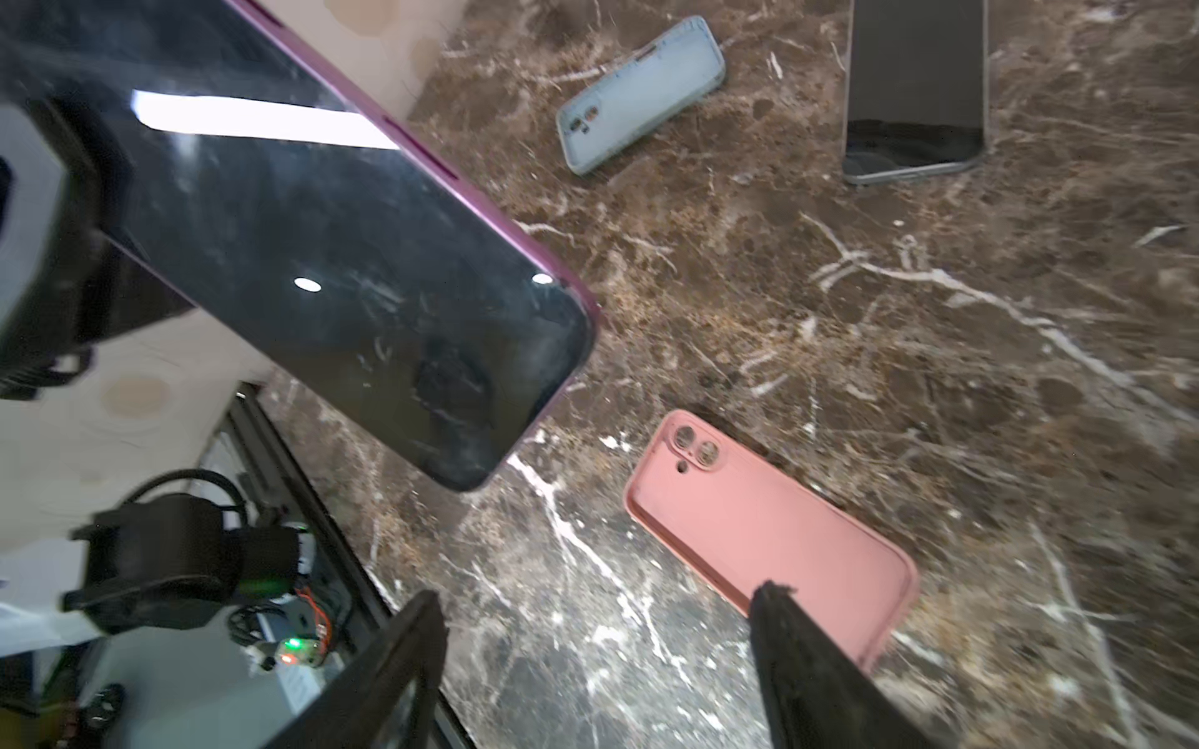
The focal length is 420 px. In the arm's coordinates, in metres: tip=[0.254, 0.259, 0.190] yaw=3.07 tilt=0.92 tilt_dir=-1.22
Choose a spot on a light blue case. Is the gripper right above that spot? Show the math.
Light blue case: at (676, 68)
Where the gripper would land: (740, 562)
Error right in the picture ≈ -0.007 m
Error up in the picture ≈ 0.365 m
Picture right, in the arm's axes = (cos(yaw), sin(yaw)) = (cos(3.07), sin(3.07)) = (-0.997, 0.072)
Picture up, in the arm's axes = (-sin(yaw), cos(yaw)) = (-0.072, -0.997)
Move = error right × picture right + error up × picture up = -0.007 × (-0.997, 0.072) + 0.365 × (-0.072, -0.997) = (-0.019, -0.364) m
Target = tip + move = (0.254, 0.259) + (-0.019, -0.364) = (0.235, -0.105) m
Distance to move = √((-0.019)² + (-0.364)²) = 0.364 m
Lined up (within 0.02 m)? 0.364 ≥ 0.02, so no
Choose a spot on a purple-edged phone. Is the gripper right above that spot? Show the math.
Purple-edged phone: at (289, 209)
Where the gripper would land: (740, 562)
Error right in the picture ≈ -0.046 m
Error up in the picture ≈ 0.079 m
Picture right, in the arm's axes = (cos(yaw), sin(yaw)) = (cos(3.07), sin(3.07)) = (-0.997, 0.072)
Picture up, in the arm's axes = (-sin(yaw), cos(yaw)) = (-0.072, -0.997)
Move = error right × picture right + error up × picture up = -0.046 × (-0.997, 0.072) + 0.079 × (-0.072, -0.997) = (0.040, -0.082) m
Target = tip + move = (0.254, 0.259) + (0.040, -0.082) = (0.294, 0.177) m
Distance to move = √(0.040² + (-0.082)²) = 0.091 m
Lined up (within 0.02 m)? 0.091 ≥ 0.02, so no
